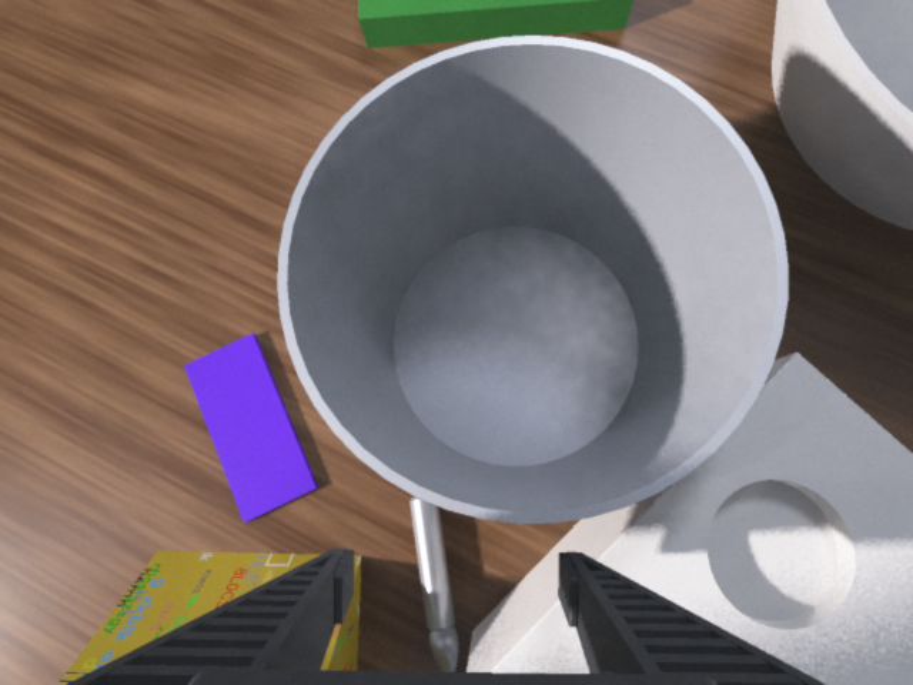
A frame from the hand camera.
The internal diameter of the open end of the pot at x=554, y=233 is 106 mm.
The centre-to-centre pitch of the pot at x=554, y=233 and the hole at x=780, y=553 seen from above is 91 mm.
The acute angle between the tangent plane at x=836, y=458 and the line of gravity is 90 deg.
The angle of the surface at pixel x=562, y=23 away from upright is 0 deg.
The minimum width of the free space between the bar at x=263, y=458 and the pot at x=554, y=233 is 40 mm.
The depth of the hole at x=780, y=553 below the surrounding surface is 8 mm.
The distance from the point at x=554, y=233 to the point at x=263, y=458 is 137 mm.
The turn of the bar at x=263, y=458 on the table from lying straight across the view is 65 deg.
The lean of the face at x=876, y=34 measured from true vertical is 90 deg.
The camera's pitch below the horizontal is 78 deg.
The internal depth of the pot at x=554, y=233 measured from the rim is 94 mm.
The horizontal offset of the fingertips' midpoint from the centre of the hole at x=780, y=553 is 79 mm.
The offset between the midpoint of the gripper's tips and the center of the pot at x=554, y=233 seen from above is 70 mm.
